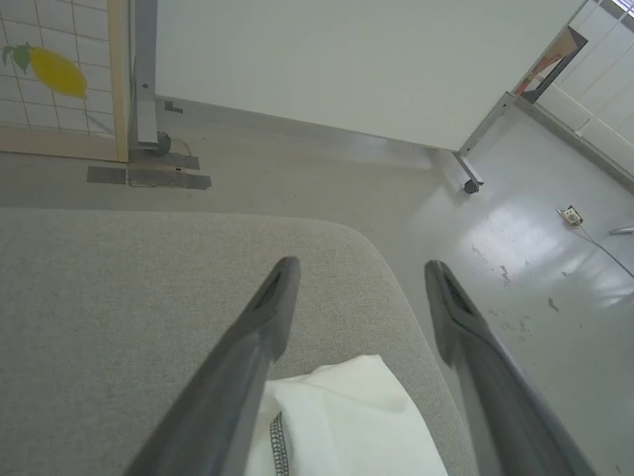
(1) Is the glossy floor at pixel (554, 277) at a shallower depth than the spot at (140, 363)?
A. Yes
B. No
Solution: B
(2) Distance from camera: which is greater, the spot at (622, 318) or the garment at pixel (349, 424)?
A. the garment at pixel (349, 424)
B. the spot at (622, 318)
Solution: B
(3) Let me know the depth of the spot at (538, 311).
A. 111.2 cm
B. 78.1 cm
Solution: A
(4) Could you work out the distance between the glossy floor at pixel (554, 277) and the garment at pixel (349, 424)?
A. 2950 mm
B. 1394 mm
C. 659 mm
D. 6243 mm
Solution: B
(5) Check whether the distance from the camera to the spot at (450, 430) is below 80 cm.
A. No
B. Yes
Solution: B
